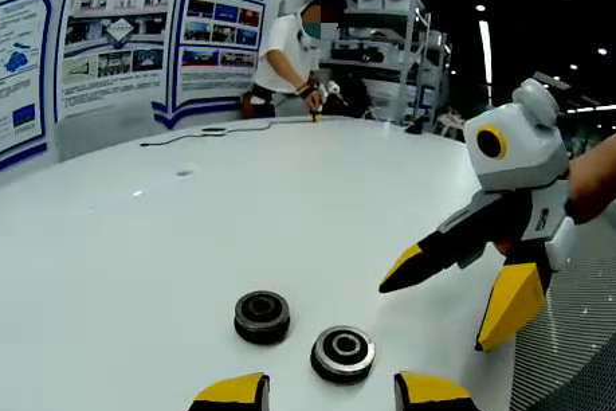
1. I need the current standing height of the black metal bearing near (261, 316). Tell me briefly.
It's 21 millimetres tall.
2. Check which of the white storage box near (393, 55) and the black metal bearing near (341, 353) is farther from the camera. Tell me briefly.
Looks like the white storage box.
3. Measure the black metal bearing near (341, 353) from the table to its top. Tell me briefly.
Its top is 21 millimetres up.
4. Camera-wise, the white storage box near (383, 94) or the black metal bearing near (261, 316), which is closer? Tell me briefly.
The black metal bearing is nearer.
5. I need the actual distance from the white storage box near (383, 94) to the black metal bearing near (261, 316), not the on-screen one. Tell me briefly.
roughly 2679 millimetres
